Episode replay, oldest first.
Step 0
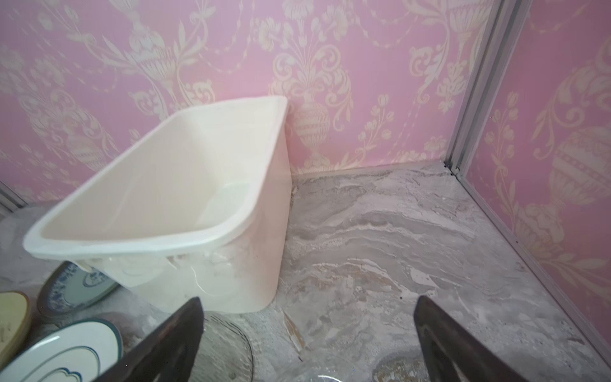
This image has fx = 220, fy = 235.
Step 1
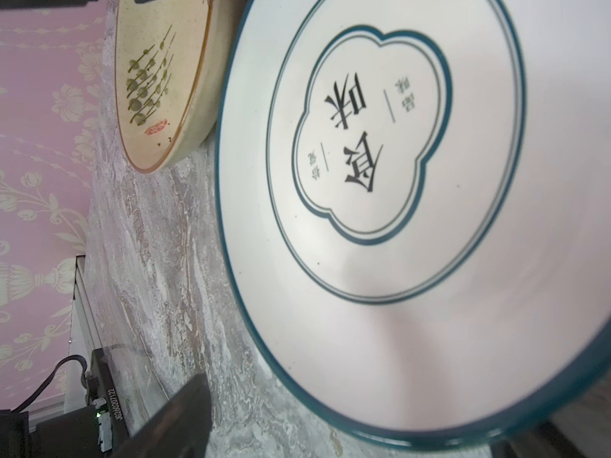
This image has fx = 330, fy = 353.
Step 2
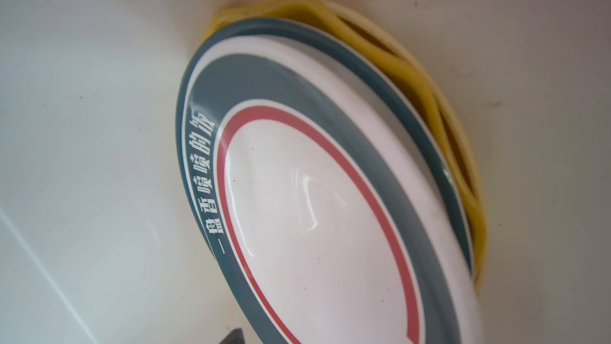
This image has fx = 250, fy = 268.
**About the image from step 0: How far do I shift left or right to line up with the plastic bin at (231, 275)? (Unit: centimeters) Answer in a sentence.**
The side offset from the fingertips to the plastic bin at (231, 275) works out to 7.8 cm to the left.

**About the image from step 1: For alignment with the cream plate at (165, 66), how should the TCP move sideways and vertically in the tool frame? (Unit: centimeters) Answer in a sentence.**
The planar move that aligns the end effector with the cream plate at (165, 66) is 13.5 cm to the left and 5.9 cm up.

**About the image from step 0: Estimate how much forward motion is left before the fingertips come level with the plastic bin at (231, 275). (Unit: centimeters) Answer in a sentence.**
Moving straight along its axis, the tool tip reaches the level of the plastic bin at (231, 275) after 10.2 cm.

